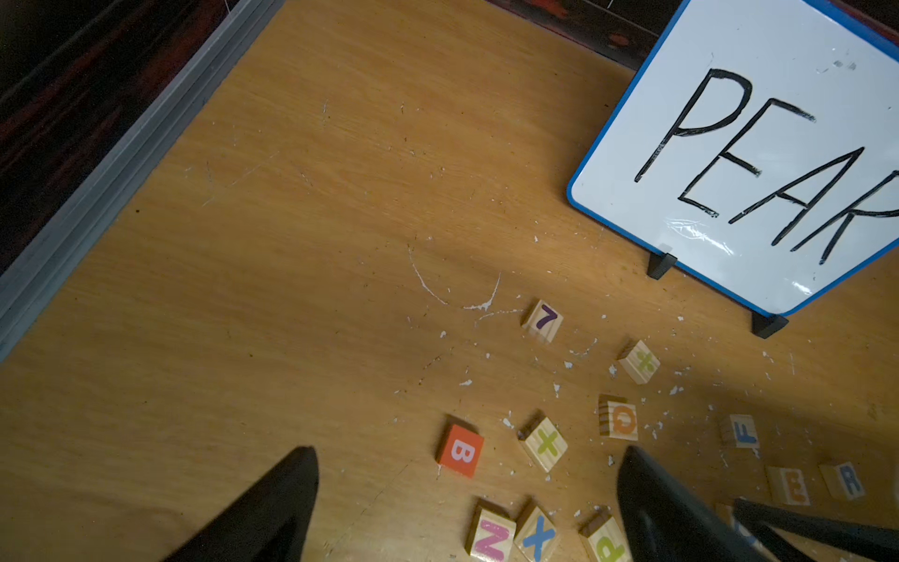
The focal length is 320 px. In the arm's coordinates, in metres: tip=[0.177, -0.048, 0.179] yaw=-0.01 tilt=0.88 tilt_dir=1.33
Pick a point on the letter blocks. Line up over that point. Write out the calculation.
Letter blocks: pixel (789, 485)
Going straight down, the gripper lands at: (397, 432)
Offset right in the picture ≈ 0.399 m
Offset up in the picture ≈ -0.051 m
Picture right, in the arm's axes = (cos(yaw), sin(yaw)) = (cos(-0.01), sin(-0.01)) = (1.000, -0.010)
Picture up, in the arm's axes = (-sin(yaw), cos(yaw)) = (0.010, 1.000)
Move = offset right * picture right + offset up * picture up = 0.399 * (1.000, -0.010) + (-0.051) * (0.010, 1.000) = (0.398, -0.055) m
New position = tip + move = (0.177, -0.048) + (0.398, -0.055) = (0.575, -0.103) m
Length of the move = sqrt(0.398^2 + (-0.055)^2) = 0.402 m
Lined up to begin with (within 0.02 m)? 0.402 >= 0.02, so no
